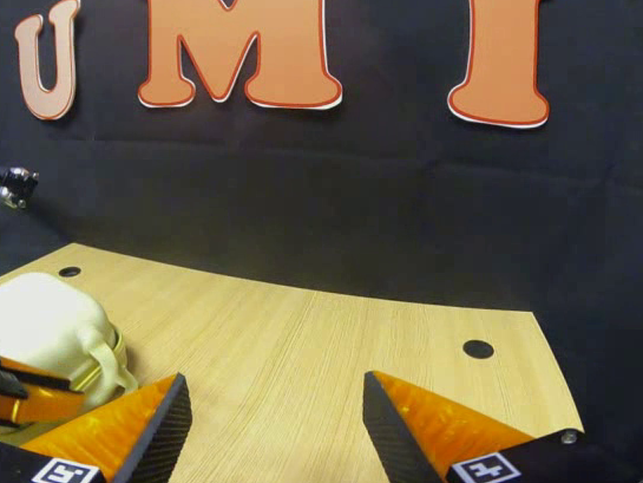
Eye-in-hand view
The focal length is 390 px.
Distance of point (118, 276) from camera < 40 centimetres?
A. No
B. Yes
A.
depth of point (317, 468)
A. 19.3 centimetres
B. 10.5 centimetres
C. 35.6 centimetres
C.
What is the distance between the camera and point (53, 446)?
A. 7.5 centimetres
B. 32.7 centimetres
C. 15.6 centimetres
D. 68.3 centimetres
A.
Point (531, 138) is less than 68 centimetres from camera, true?
A. No
B. Yes
B.
